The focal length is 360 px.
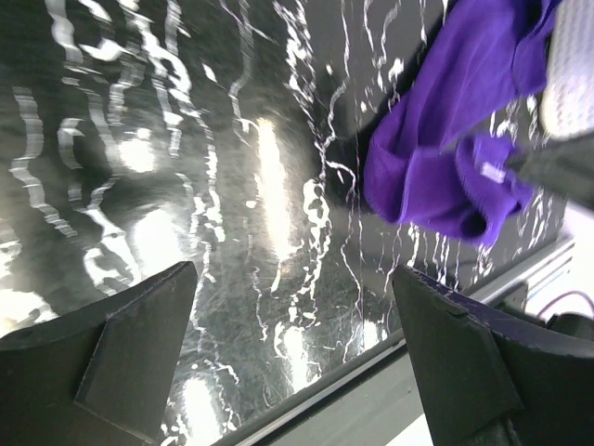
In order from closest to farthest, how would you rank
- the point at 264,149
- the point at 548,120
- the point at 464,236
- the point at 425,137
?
the point at 264,149, the point at 464,236, the point at 425,137, the point at 548,120

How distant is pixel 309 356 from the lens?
351 millimetres

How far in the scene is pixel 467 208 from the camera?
0.987 ft

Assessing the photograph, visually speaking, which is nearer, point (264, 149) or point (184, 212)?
point (184, 212)

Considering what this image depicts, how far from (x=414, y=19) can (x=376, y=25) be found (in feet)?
0.167

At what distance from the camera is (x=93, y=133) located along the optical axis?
0.207 metres

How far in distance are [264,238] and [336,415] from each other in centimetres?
23.1

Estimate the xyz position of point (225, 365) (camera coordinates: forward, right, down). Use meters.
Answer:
(0.296, -0.059, 0.114)

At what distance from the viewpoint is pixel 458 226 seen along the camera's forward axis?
31.2 centimetres

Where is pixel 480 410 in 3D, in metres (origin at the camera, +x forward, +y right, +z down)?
(0.078, 0.039, 0.040)

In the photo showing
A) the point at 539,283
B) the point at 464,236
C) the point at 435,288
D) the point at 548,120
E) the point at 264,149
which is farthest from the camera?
the point at 539,283

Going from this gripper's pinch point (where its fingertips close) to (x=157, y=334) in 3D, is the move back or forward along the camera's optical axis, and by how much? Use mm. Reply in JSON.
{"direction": "back", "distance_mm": 40}

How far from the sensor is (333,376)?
0.379 m

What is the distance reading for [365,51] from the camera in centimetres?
30.8

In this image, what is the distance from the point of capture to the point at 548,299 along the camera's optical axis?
70.8cm

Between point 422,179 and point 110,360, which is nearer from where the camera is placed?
point 110,360

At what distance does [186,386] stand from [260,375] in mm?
68

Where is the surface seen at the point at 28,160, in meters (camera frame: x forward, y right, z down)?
(0.192, -0.145, -0.036)

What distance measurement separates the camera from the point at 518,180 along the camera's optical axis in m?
0.279

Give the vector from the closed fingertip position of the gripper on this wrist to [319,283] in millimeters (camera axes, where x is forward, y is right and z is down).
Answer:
(188, 22, 34)

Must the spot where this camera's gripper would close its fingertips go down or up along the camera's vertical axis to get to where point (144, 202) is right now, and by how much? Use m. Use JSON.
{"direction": "up", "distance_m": 0.035}

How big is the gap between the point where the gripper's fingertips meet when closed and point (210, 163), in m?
0.134

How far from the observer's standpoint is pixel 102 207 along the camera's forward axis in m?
0.218

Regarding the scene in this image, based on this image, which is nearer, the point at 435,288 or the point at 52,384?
the point at 52,384

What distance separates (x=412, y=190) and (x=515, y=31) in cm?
26.7

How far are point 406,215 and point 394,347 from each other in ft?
0.638

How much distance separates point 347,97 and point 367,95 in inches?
0.91
